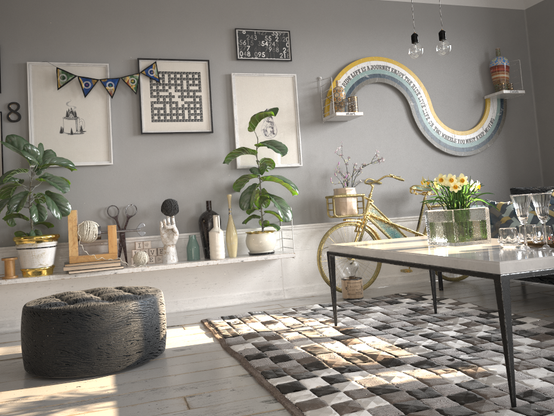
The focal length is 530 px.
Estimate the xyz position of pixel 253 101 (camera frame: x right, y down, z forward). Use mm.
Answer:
(-198, -895, 4374)

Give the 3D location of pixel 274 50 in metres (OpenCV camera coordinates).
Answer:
(-0.02, -1.35, 4.44)

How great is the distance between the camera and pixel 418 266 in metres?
2.29

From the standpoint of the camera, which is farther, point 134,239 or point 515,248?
point 134,239

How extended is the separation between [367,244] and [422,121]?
2.32 metres

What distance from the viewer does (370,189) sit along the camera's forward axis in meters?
4.73

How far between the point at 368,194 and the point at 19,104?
9.66ft

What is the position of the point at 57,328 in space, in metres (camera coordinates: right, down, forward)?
(-1.03, 0.57, 2.50)

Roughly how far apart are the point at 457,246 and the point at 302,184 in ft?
7.03

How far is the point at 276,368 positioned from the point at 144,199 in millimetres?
2109

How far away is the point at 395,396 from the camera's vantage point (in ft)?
6.56

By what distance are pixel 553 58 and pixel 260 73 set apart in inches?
115

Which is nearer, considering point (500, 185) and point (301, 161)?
point (301, 161)

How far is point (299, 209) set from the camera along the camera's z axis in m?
4.51

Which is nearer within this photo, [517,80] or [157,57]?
[157,57]

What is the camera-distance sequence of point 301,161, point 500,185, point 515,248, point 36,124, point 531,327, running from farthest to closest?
point 500,185
point 301,161
point 36,124
point 531,327
point 515,248

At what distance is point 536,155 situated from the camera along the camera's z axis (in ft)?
17.5

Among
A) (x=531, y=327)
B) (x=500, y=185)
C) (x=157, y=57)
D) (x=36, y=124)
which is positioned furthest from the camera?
(x=500, y=185)

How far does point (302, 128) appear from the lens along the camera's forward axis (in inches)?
178

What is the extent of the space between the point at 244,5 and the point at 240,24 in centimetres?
17

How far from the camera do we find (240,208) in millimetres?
4342

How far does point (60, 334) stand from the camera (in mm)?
2497

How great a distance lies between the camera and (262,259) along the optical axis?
4074 mm
